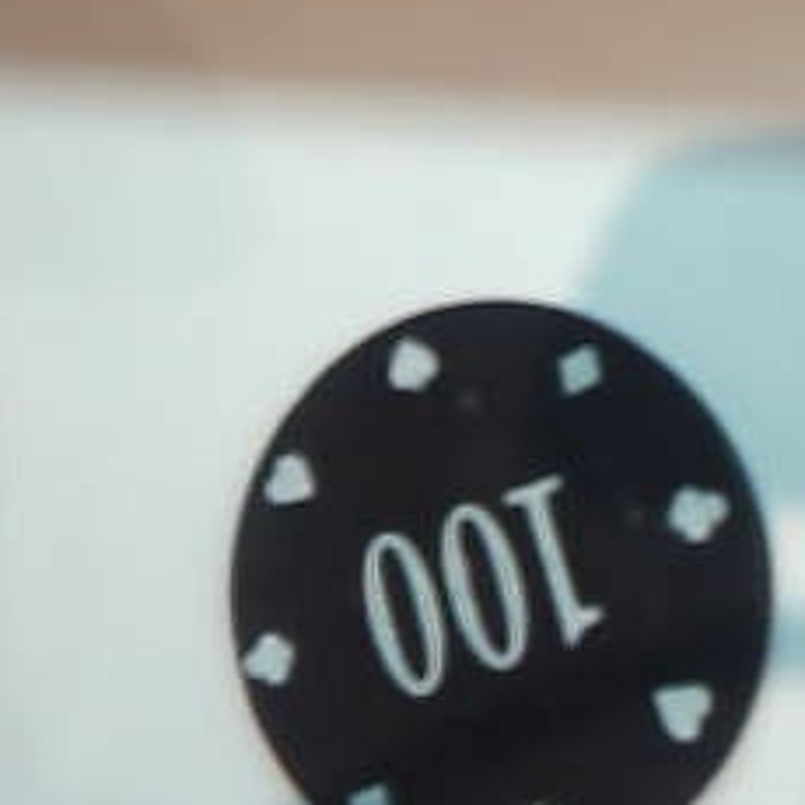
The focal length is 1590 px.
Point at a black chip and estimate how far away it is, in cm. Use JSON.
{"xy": [502, 551], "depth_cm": 11.0}
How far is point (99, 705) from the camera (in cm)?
12.0
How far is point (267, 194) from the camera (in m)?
0.121
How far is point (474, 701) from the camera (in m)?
0.109
